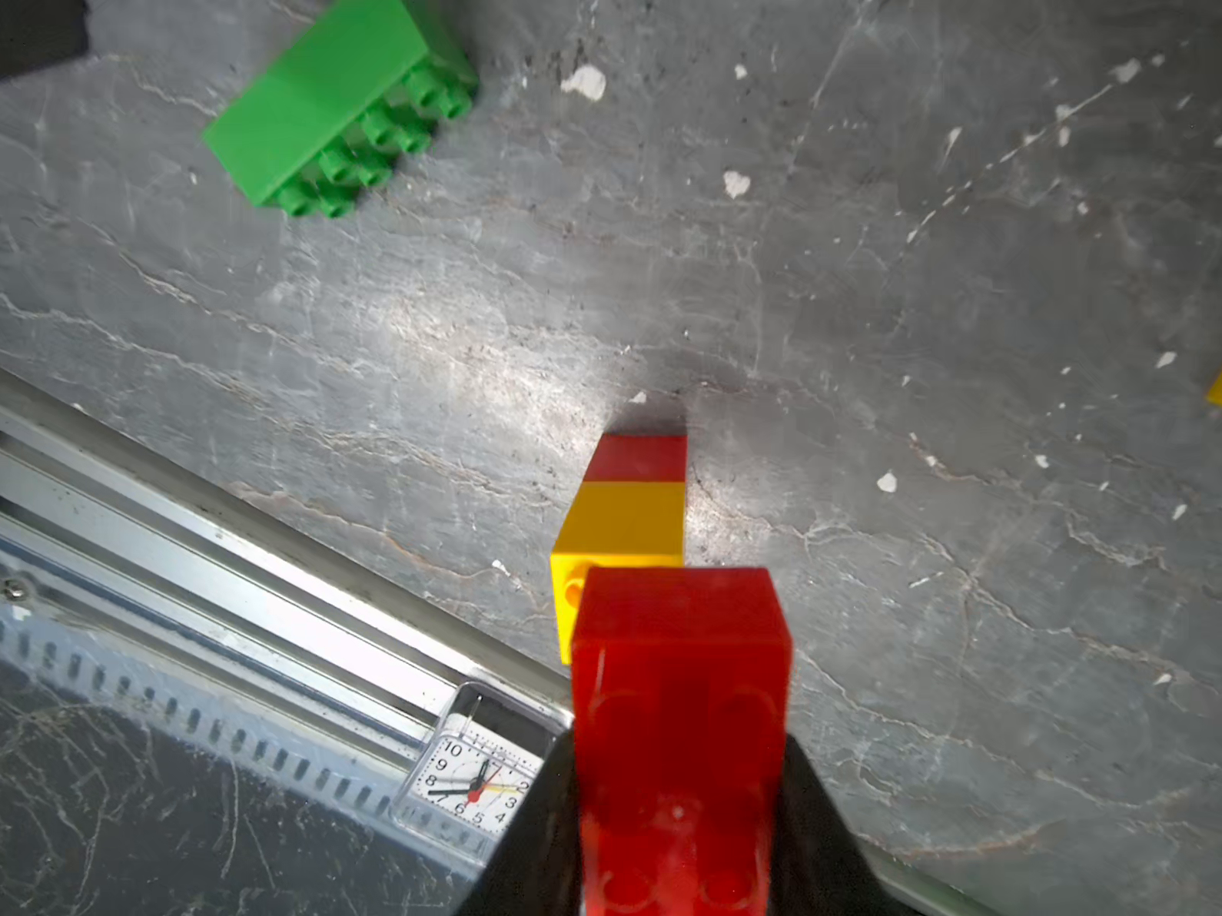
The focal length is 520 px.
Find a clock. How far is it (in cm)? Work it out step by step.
Position in the image: (466, 789)
Opposite edges: (434, 840), (516, 703)
Apparent size = √((516 − 434)² + (840 − 703)²) = 160 px
Physical size ≈ 7.0 cm
Distance from the camera = focal length × physical size ÷ apparent size = 520 × 7.0 ÷ 160 = 22.8 cm
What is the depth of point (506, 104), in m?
0.155
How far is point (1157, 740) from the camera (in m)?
0.240
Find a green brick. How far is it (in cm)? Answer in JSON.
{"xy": [347, 104], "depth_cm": 13.0}
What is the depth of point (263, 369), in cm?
18.7
